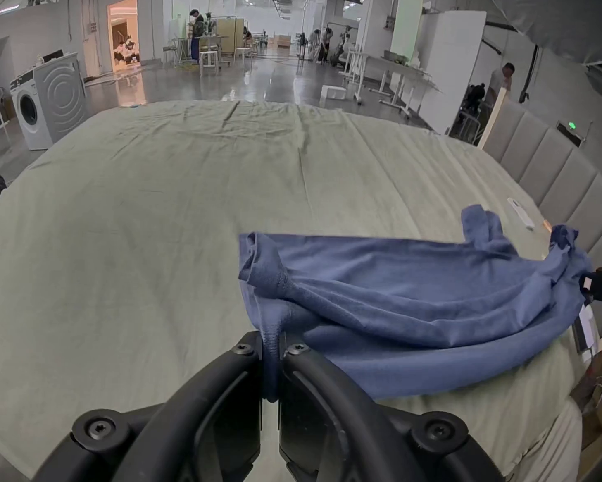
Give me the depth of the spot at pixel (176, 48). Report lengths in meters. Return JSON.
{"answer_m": 3.79}
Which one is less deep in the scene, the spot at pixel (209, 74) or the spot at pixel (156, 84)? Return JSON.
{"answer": "spot at pixel (156, 84)"}
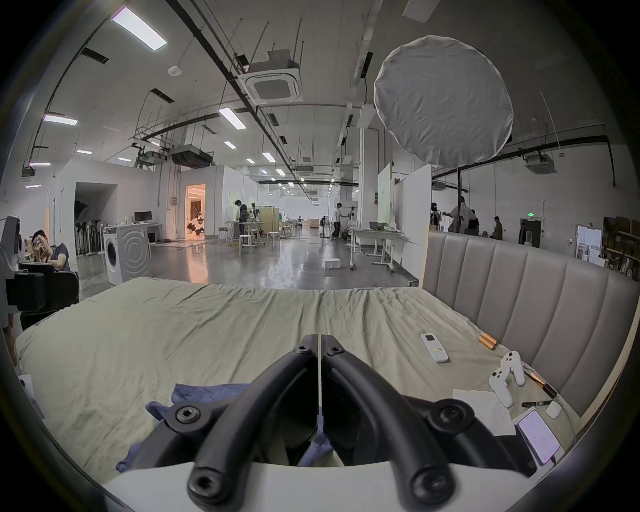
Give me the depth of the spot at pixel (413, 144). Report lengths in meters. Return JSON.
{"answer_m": 0.98}
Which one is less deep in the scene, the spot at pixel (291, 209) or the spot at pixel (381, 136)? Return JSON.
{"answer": "spot at pixel (381, 136)"}
